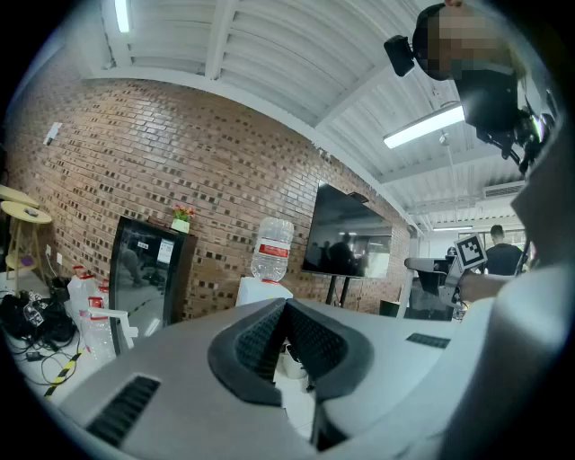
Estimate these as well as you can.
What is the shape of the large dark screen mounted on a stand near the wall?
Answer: Rectangular
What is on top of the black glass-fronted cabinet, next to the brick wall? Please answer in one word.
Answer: Plant
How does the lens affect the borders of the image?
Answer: Dark, curved fisheye vignetting
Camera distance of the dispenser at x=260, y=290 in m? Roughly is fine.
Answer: 0.8 metres
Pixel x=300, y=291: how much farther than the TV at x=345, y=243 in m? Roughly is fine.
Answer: 0.2 metres
